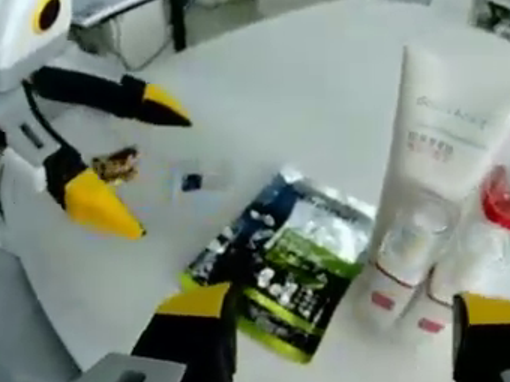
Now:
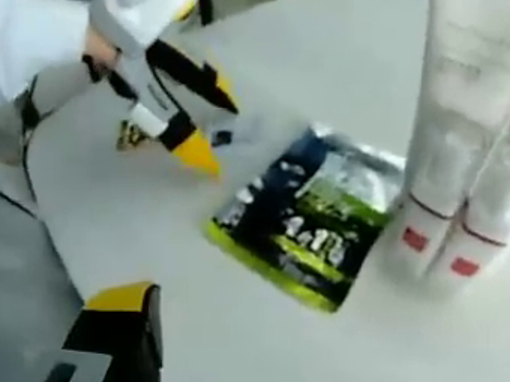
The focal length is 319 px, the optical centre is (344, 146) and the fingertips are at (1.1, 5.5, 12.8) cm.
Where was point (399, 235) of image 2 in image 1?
[367, 293]
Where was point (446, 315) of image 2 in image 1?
[413, 368]
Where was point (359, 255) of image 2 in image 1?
[328, 306]
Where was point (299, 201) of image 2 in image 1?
[269, 253]
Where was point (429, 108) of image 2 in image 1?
[398, 183]
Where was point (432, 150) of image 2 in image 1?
[400, 225]
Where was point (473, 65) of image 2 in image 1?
[444, 142]
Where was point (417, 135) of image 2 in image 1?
[385, 206]
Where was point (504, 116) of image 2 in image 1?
[473, 192]
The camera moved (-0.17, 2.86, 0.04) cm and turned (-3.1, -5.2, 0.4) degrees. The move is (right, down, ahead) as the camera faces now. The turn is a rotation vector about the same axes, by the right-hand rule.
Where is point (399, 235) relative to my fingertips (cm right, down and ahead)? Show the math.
Same point in image 1: (367, 293)
Lens distortion: too large to triangulate
Depth by eye ≈ 18.3 cm
Right of the camera ≈ 3.3 cm
Down from the camera ≈ 5.3 cm
Offset = (right, down, depth) − fingertips = (3.3, 5.3, 18.3) − (1.1, 5.5, 12.8) = (2.2, -0.2, 5.5) cm
Between the fingers? no
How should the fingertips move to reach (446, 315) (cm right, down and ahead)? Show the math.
Same point in image 1: (413, 368)
Lens distortion: too large to triangulate
Depth by eye ≈ 18.6 cm
Right of the camera ≈ 6.8 cm
Down from the camera ≈ 11.4 cm
Offset = (right, down, depth) − fingertips = (6.8, 11.4, 18.6) − (1.1, 5.5, 12.8) = (5.7, 5.9, 5.8) cm
Between the fingers? no
